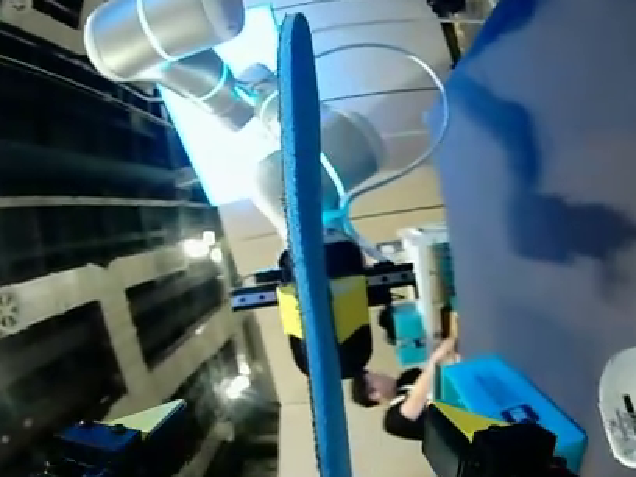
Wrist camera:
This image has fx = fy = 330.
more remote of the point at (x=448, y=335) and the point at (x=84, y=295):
The point at (x=84, y=295)
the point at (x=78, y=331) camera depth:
3.41m
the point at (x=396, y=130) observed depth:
2.07m
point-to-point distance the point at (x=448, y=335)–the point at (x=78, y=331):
4.32m
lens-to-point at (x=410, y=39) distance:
1.94m
